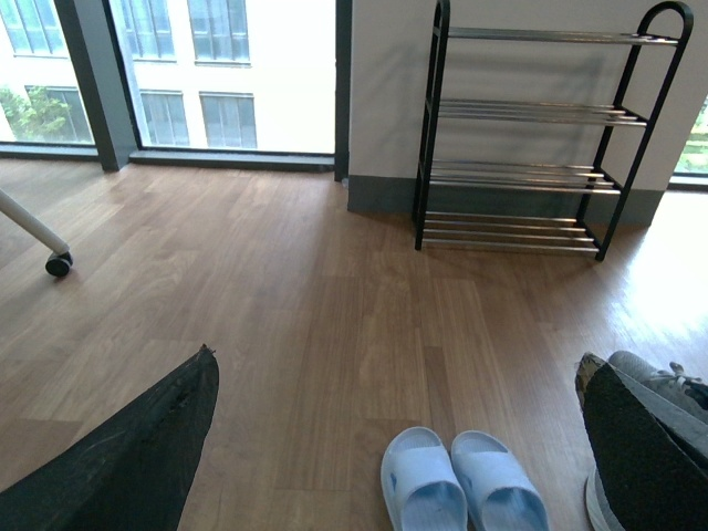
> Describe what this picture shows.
A gripper's two dark jaws frame a wood-look floor with a pair of pale blue slippers and some grey shoes, with an empty four-tier rack against the wall and large windows behind.
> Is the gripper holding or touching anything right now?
No, the gripper's jaws are open and nothing is held between them.
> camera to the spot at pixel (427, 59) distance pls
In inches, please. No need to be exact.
42
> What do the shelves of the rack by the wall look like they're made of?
They look like shiny metal bars.
